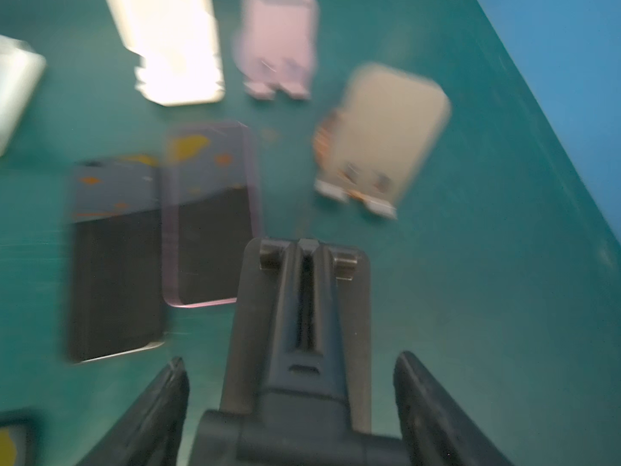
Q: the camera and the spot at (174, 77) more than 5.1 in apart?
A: yep
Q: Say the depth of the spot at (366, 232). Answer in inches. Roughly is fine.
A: Depth: 10 in.
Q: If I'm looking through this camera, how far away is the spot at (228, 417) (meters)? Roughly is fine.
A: Approximately 0.08 m.
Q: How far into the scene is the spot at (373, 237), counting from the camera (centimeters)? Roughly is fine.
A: Estimated at 26 cm.
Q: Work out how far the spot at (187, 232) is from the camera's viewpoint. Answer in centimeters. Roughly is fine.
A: The spot at (187, 232) sits about 23 cm away.
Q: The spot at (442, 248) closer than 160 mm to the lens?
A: nope
